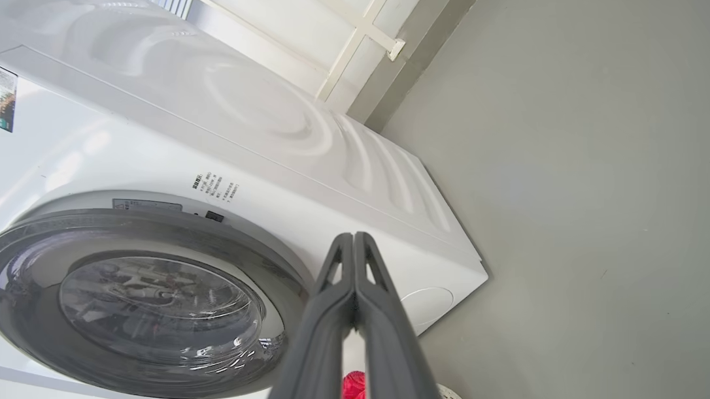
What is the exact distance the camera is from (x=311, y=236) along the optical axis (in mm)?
439

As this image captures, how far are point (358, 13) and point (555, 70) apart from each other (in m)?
0.71

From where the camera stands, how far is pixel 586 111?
0.54m

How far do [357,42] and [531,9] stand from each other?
1.811 ft

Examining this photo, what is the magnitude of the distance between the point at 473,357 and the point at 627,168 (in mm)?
372

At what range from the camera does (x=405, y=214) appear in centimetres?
53.7

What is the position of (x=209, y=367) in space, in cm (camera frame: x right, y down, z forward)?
(-26.8, 30.9, 58.3)

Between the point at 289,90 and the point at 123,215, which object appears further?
the point at 289,90

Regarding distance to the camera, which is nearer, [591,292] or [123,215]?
[123,215]

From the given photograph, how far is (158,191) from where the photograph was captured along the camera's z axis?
0.37 metres

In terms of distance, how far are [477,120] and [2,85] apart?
2.661ft

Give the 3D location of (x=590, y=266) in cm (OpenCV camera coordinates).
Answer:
(32.2, 9.2, 44.6)

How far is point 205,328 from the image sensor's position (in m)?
0.60

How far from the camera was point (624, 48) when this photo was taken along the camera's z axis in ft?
1.69

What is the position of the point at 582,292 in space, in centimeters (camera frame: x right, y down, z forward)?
(30.9, 12.7, 44.5)

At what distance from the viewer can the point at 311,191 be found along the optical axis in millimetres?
424

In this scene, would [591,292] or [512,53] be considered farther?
[512,53]

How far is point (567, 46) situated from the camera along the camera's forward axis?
0.62 metres

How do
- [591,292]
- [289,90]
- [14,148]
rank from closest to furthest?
[14,148], [591,292], [289,90]

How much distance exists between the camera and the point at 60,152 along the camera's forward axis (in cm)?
32.3

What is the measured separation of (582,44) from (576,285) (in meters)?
0.44

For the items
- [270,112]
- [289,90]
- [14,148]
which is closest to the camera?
[14,148]

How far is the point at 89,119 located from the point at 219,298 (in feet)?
1.19
